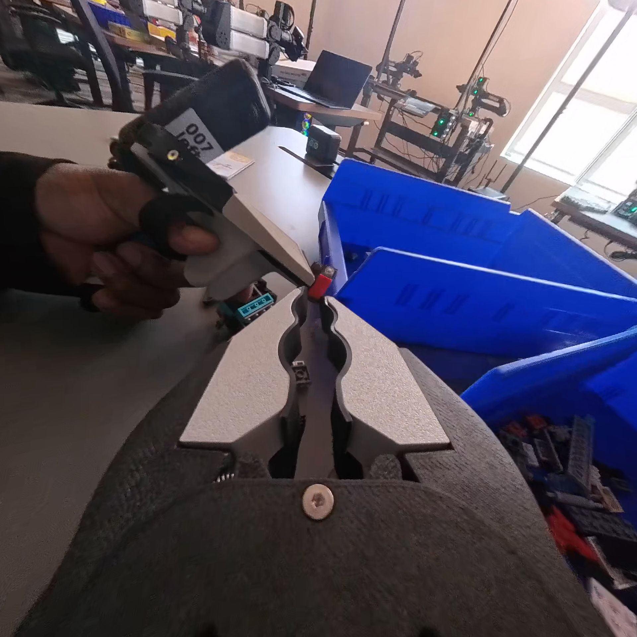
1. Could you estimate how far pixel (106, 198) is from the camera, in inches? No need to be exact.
Maybe 6 inches.
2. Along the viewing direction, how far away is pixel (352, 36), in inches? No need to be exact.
About 132 inches from the camera.
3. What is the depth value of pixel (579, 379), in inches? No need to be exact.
It's roughly 9 inches from the lens.
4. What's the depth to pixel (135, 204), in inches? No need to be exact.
That's 6 inches.
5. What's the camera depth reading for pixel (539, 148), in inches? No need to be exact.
About 112 inches.
